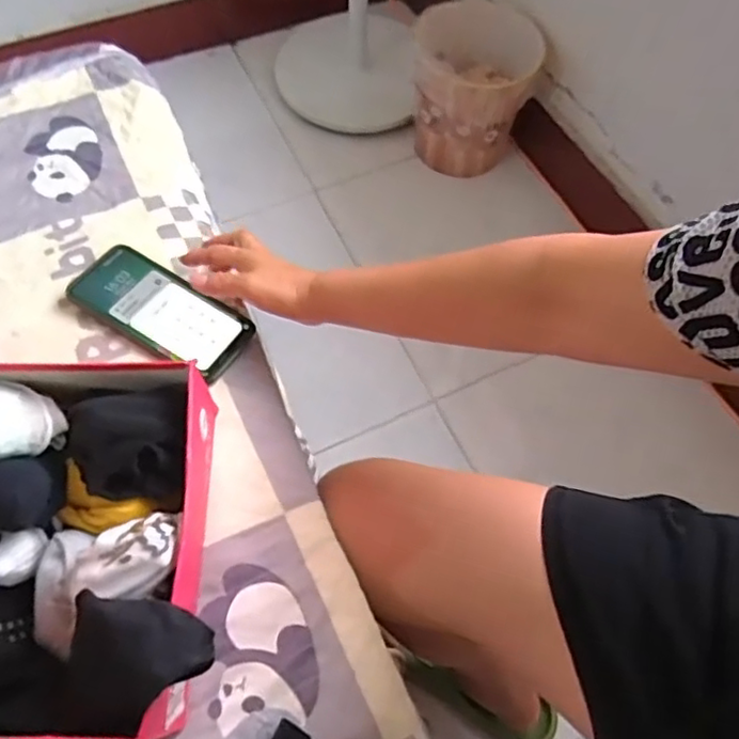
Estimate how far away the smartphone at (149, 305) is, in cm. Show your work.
Opposite edges: (88, 268), (236, 357)
Actual size parallel to the image plane: about 16.5 cm
Size in the image = sqrt((236 - 88)^2 + (357 - 268)^2) = 173 px
Focal length: about 640 px
Depth = focal length * actual size / size in the image = 640 * 16.5 / 173 = 61.0 cm
